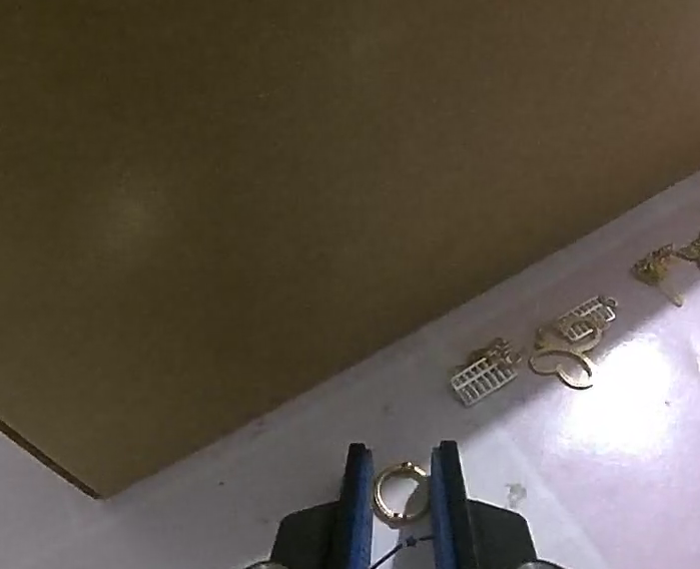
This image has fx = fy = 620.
Verify: the cardboard box at (296, 95) has smaller depth from the camera than the pink table at (679, 478).
yes
depth of the spot at pixel (414, 526)
Give it in centimeters. Leave out the unit.
12.0
Estimate depth: the spot at pixel (518, 498). Give it in centimeters. Leave out the unit.
12.1
What's the distance from my viewpoint to the spot at pixel (624, 96), in centimeters? Leave out the unit.
11.6
camera to the spot at pixel (205, 313) distance pls
Give it in centimeters. Leave out the unit.
10.1
How far does the spot at pixel (276, 470) lie from the point of view of this shot, in centimeters? Leave out the unit.
13.0
